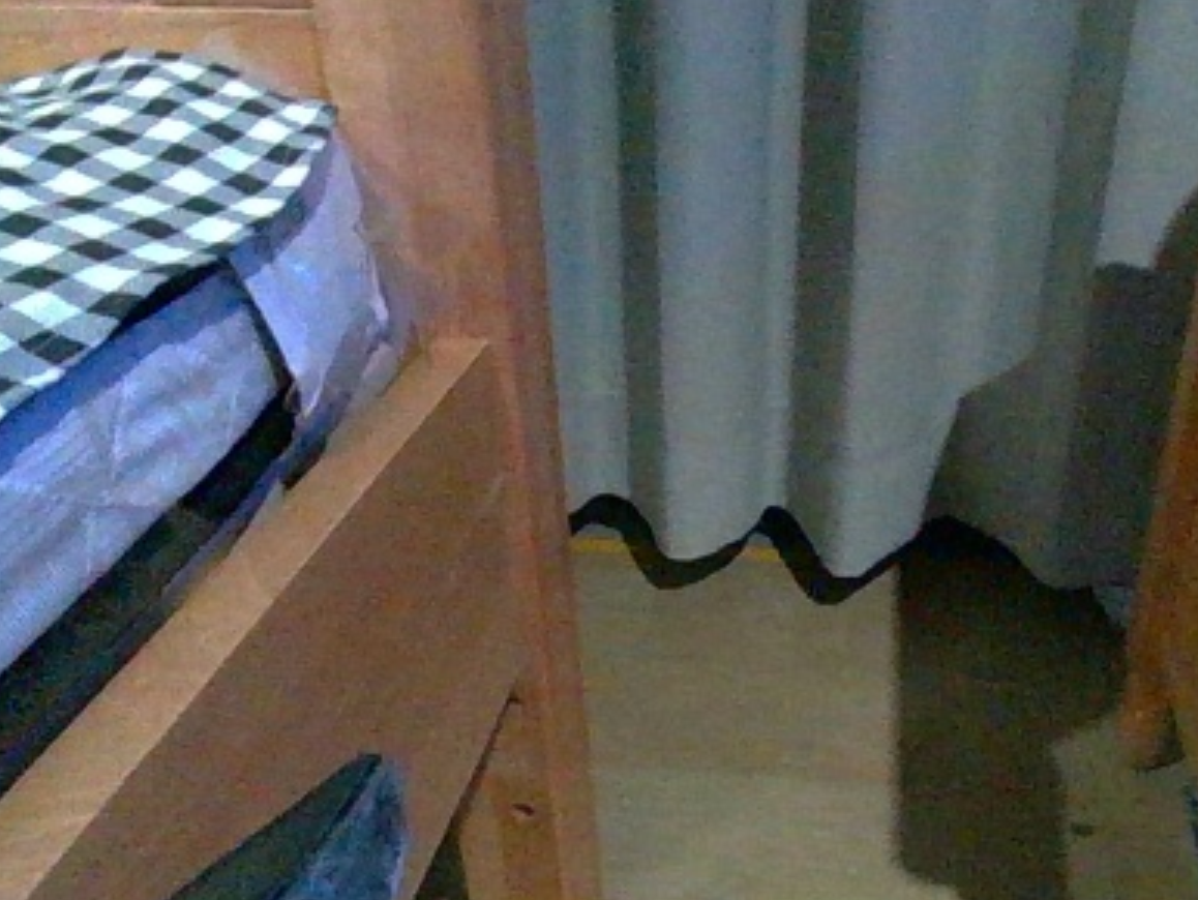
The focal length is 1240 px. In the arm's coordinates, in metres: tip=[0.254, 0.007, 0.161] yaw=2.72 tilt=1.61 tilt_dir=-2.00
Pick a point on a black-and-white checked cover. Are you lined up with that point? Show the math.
Black-and-white checked cover: pixel (7, 193)
Going straight down, the gripper lands: below the image
Gap right in the image ≈ -0.216 m
Gap up in the image ≈ 0.258 m
Image right, in the arm's axes = (cos(yaw), sin(yaw)) = (cos(2.72), sin(2.72)) = (-0.912, 0.409)
Image up, in the arm's axes = (-sin(yaw), cos(yaw)) = (-0.409, -0.912)
Move = gap right × image right + gap up × image up = -0.216 × (-0.912, 0.409) + 0.258 × (-0.409, -0.912) = (0.091, -0.324) m
New position = tip + move = (0.254, 0.007) + (0.091, -0.324) = (0.345, -0.317) m
Distance to move = √(0.091² + (-0.324)²) = 0.337 m
Lined up (within 0.02 m)? 0.337 ≥ 0.02, so no
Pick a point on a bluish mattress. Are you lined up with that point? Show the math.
Bluish mattress: pixel (72, 501)
Going straight down, the gripper lands: below the image
Gap right in the image ≈ -0.174 m
Gap up in the image ≈ 0.184 m
Image right, in the arm's axes = (cos(yaw), sin(yaw)) = (cos(2.72), sin(2.72)) = (-0.912, 0.409)
Image up, in the arm's axes = (-sin(yaw), cos(yaw)) = (-0.409, -0.912)
Move = gap right × image right + gap up × image up = -0.174 × (-0.912, 0.409) + 0.184 × (-0.409, -0.912) = (0.083, -0.239) m
New position = tip + move = (0.254, 0.007) + (0.083, -0.239) = (0.337, -0.232) m
Distance to move = √(0.083² + (-0.239)²) = 0.253 m
Lined up (within 0.02 m)? 0.253 ≥ 0.02, so no
